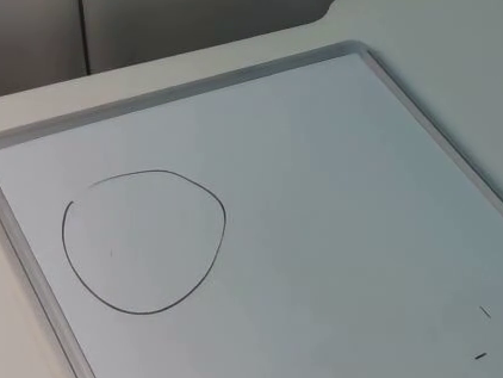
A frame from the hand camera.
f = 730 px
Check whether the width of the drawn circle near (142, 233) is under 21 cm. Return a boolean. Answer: True
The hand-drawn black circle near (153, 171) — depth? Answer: 60.4 cm.
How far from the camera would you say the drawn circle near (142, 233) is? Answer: 56.5 cm.
